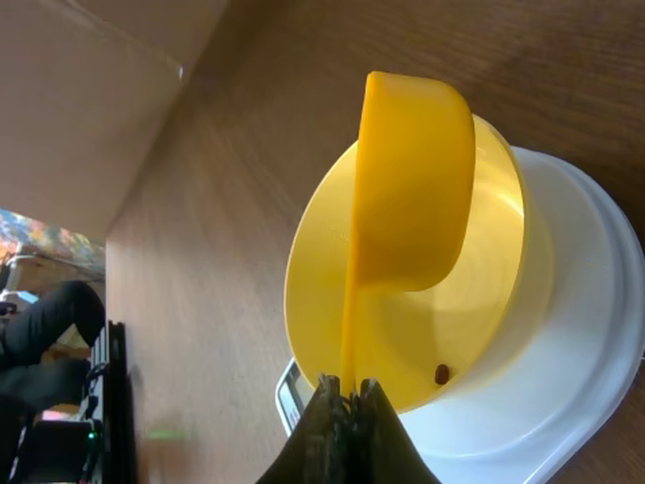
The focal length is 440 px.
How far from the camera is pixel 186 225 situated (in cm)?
60.2

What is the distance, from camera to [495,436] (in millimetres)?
158

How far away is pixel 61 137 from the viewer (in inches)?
33.38

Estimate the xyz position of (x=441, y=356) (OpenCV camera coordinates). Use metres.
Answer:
(0.050, 0.048, 0.179)

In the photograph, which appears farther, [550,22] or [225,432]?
[225,432]

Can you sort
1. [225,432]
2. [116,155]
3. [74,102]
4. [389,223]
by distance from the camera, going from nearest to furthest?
[389,223]
[225,432]
[74,102]
[116,155]

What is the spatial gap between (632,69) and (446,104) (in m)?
0.153

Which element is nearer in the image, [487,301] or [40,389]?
[487,301]

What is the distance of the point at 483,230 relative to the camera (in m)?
0.180

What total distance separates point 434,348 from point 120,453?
1.497 feet

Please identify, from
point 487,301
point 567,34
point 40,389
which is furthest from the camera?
point 40,389

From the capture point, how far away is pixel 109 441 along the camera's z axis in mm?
502

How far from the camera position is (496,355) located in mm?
150

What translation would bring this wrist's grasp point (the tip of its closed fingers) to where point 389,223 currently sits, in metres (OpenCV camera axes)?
(0.009, -0.039, 0.011)

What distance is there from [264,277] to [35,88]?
66.2 centimetres

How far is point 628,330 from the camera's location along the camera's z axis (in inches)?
5.67

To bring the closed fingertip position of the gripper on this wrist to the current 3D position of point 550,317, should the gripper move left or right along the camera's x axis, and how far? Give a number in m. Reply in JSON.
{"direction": "right", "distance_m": 0.076}

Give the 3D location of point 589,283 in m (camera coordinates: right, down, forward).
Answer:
(0.094, 0.014, 0.146)

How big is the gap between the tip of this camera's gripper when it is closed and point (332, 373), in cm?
8.8

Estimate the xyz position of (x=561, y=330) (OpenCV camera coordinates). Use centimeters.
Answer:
(8.5, 3.1, 14.9)

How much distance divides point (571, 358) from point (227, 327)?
1.079ft

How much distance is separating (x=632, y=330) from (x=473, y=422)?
6.7 cm

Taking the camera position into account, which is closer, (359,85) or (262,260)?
(359,85)

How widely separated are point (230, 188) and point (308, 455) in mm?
482

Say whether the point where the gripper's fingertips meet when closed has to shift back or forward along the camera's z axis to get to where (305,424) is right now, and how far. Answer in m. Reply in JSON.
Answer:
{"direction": "back", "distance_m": 0.023}

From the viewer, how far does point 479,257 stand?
0.589 feet

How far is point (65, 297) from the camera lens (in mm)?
1624
